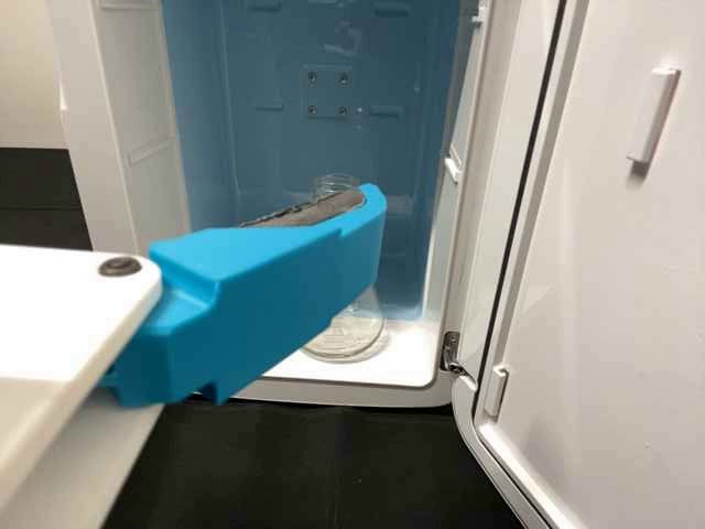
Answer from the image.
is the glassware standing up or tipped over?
It's standing upright.
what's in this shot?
A bright blue gripper finger with a dark grey pad reaches toward a clear glass flask inside a small white cabinet with a blue interior.
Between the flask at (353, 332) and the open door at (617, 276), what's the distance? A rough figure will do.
24 centimetres
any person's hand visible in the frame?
No, none visible.
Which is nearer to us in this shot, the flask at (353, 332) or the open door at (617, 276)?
the open door
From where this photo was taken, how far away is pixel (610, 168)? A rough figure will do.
21 centimetres
